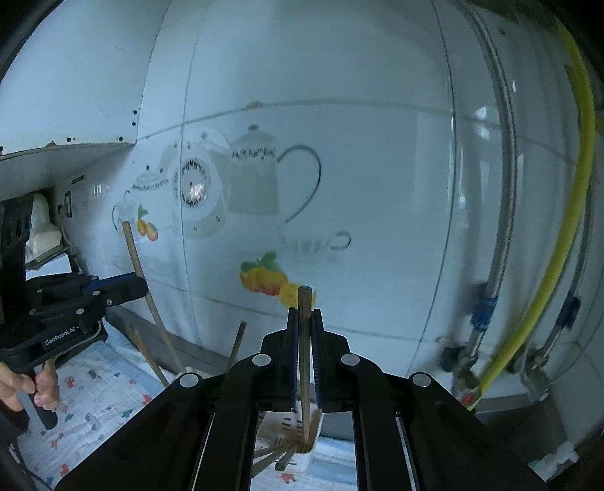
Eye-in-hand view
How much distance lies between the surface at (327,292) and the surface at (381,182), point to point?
Looks like 130 mm.
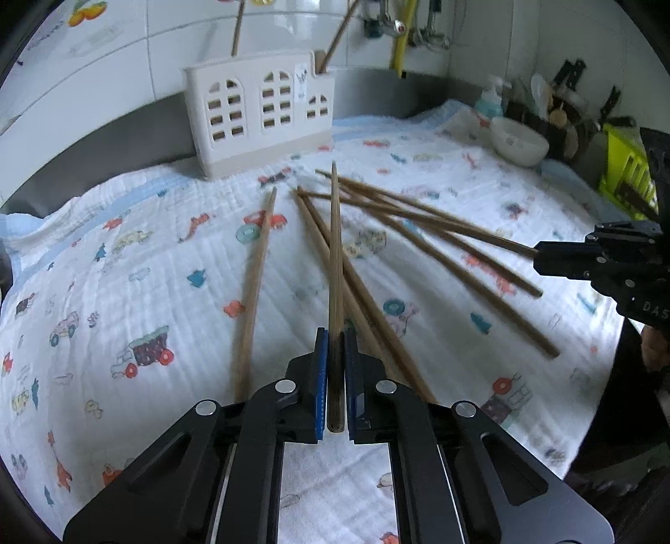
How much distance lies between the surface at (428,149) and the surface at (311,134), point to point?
Looks like 179 mm.
